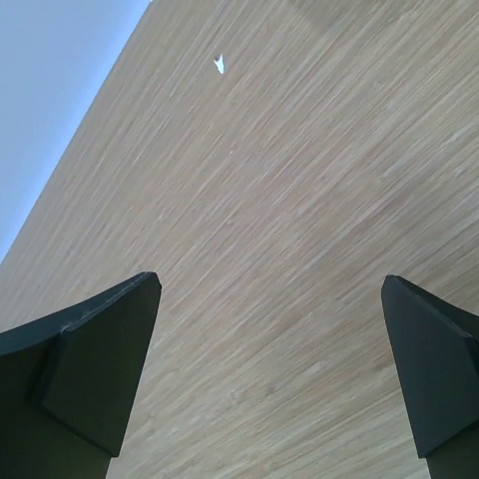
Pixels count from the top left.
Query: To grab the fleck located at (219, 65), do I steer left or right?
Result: Left
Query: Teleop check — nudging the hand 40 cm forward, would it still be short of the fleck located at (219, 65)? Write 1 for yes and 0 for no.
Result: 0
